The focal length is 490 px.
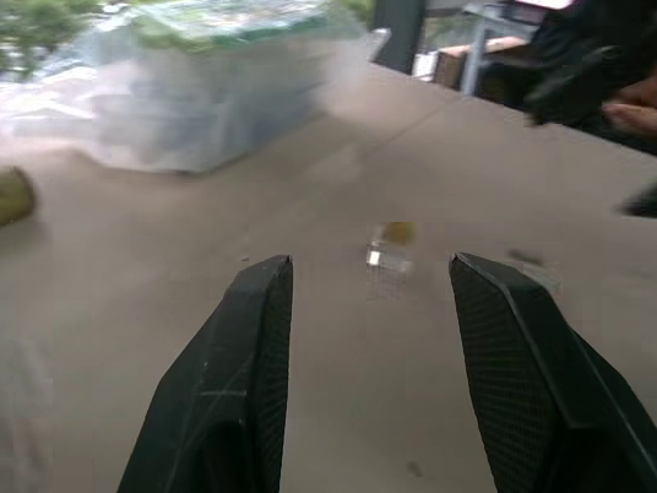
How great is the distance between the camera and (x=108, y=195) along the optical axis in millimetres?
383

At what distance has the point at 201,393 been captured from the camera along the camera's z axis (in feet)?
0.205

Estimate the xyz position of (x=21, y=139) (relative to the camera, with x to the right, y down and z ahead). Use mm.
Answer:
(-263, -92, 409)

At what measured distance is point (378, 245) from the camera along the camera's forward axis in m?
0.365

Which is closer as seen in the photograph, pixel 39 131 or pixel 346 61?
pixel 39 131

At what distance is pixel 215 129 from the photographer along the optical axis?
0.397 m

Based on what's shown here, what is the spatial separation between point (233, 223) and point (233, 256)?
0.132ft

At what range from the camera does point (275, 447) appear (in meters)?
0.071

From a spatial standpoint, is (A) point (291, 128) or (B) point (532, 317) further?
(A) point (291, 128)

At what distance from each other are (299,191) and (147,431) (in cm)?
36.4

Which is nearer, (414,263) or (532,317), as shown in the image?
(532,317)

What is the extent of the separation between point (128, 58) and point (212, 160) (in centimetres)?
10.0

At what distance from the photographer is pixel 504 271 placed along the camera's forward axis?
0.089 metres

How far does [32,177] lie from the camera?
15.06 inches

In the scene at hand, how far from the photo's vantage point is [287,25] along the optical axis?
0.434m

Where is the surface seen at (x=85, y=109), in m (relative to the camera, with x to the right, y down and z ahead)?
(-0.190, -0.106, 0.374)

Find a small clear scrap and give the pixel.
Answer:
[383,260]
